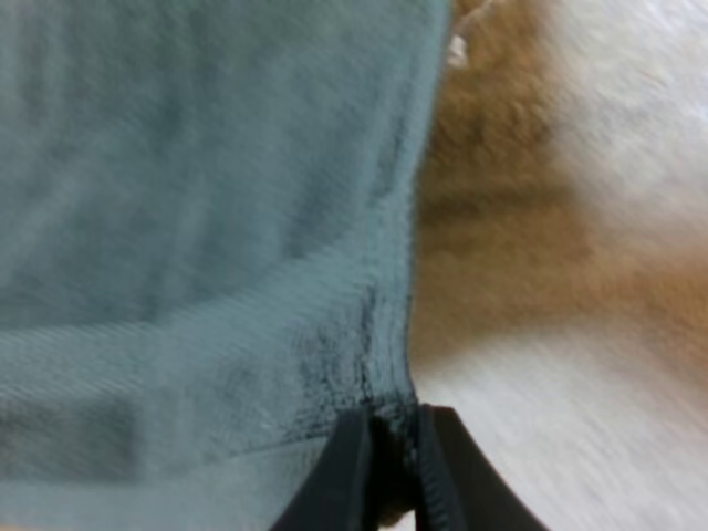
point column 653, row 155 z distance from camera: 202 mm
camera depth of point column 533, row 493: 235 mm
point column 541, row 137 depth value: 216 mm
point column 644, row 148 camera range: 203 mm
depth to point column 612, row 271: 212 mm
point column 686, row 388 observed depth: 207 mm
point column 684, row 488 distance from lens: 211 mm
